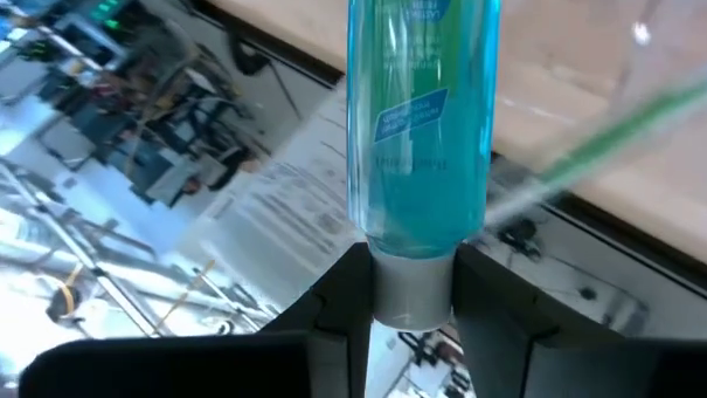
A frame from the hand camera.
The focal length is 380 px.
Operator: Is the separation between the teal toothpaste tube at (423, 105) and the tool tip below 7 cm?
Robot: yep
